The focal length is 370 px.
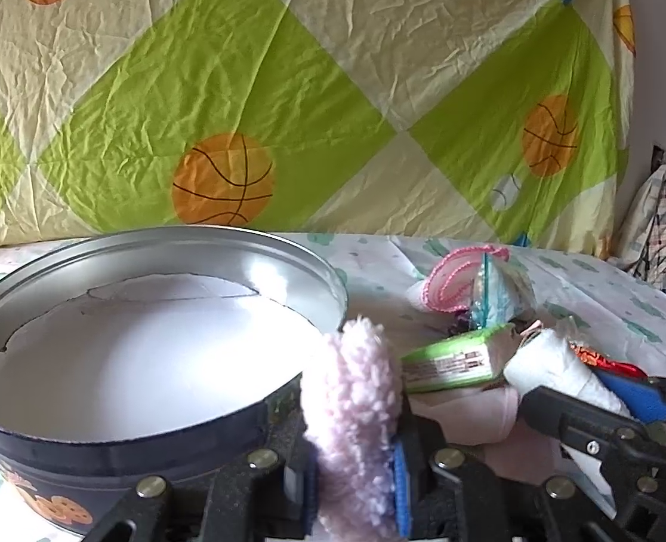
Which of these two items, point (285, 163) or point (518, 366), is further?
point (285, 163)

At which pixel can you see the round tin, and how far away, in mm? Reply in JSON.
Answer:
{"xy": [127, 444], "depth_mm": 92}

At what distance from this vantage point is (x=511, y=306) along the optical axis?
0.222m

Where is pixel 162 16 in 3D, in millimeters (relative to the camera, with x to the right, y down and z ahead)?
(-230, -340, 358)

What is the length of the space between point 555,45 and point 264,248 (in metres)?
0.603

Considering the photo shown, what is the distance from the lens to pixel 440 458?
7.4cm

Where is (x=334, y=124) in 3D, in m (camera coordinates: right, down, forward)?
(0.000, -0.200, 0.470)

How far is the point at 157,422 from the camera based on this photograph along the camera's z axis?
177 millimetres

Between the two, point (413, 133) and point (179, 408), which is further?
point (413, 133)

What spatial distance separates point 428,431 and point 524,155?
602 mm

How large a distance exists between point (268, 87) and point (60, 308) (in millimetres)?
355

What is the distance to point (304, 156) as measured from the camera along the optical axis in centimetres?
48.3

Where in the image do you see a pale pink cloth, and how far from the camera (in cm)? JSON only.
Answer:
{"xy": [471, 415], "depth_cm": 17.8}

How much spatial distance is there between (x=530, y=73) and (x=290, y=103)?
0.401 metres

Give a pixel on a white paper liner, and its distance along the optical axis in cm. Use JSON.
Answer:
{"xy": [139, 348], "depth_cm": 23.9}

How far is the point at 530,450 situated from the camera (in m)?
0.173

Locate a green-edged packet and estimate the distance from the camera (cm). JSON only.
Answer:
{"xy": [453, 363], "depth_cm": 18.7}

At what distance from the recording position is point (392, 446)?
0.081m

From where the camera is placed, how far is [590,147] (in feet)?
1.772

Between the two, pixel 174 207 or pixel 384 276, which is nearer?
pixel 384 276

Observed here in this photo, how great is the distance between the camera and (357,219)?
556 mm
